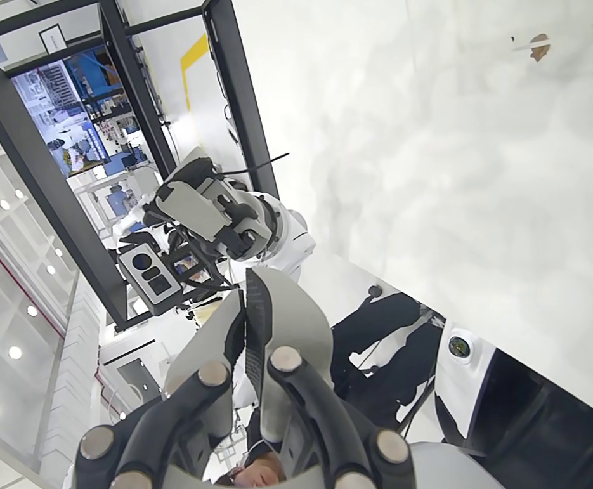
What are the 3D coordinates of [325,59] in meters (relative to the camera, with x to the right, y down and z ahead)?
(0.028, -0.200, 0.353)

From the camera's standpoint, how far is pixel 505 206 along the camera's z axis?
0.248 meters

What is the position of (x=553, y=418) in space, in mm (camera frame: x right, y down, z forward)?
(450, 305, 539)

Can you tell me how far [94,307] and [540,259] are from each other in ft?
17.734

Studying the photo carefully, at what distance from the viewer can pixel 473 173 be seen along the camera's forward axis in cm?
26.0

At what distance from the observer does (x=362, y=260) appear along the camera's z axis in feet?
1.505

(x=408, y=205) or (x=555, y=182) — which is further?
(x=408, y=205)

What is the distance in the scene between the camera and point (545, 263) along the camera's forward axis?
238 millimetres

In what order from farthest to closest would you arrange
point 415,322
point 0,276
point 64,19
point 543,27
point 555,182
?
point 0,276, point 64,19, point 415,322, point 555,182, point 543,27

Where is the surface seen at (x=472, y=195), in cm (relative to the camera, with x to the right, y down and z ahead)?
(14.1, -3.8, 26.9)

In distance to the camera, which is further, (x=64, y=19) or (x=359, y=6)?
(x=64, y=19)

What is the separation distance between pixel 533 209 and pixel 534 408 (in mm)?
532

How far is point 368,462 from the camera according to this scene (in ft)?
0.202

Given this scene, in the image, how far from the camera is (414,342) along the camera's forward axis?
1062mm

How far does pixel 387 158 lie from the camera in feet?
1.104

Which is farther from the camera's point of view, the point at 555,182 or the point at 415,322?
the point at 415,322

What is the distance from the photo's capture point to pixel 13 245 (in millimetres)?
3477

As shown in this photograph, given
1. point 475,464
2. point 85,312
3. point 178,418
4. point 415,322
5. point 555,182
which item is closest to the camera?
point 178,418

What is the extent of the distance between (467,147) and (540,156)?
0.173 ft

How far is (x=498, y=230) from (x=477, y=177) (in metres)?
0.045

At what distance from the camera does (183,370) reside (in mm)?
82

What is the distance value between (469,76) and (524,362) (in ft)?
0.799

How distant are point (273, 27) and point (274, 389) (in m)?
0.458
